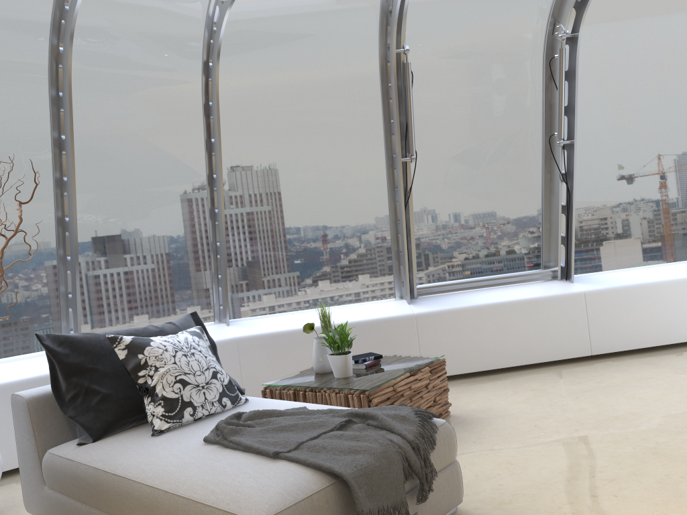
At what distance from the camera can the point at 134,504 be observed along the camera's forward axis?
2.37 m

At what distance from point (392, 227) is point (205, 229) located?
167 cm

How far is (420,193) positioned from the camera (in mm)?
5419

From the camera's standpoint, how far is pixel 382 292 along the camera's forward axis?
5638 mm

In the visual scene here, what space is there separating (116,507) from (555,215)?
440cm

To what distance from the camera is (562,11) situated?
4893mm

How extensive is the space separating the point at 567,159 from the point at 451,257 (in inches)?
53.3

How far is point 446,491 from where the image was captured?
2.59 meters

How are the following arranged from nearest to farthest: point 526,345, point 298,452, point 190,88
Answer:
point 298,452
point 190,88
point 526,345

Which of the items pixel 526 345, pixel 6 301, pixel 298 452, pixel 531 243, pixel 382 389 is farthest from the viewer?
pixel 531 243

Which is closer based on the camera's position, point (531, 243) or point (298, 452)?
point (298, 452)

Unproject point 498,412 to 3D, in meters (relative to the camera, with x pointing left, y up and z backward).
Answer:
(-1.07, -1.07, -4.11)

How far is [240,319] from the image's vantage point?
5498 millimetres

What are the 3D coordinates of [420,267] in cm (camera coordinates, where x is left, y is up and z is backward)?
(-73, -9, -562)

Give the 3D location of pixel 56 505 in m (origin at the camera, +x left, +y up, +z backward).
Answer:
(1.40, -1.21, -2.91)

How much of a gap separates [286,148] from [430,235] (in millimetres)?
1545

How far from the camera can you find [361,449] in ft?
7.46

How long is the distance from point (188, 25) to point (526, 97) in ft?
9.60

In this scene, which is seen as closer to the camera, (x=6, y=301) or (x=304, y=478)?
(x=304, y=478)

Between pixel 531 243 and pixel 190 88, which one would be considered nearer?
pixel 190 88

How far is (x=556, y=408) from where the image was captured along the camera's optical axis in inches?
159

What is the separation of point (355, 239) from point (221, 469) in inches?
133

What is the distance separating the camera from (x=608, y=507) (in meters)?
2.55
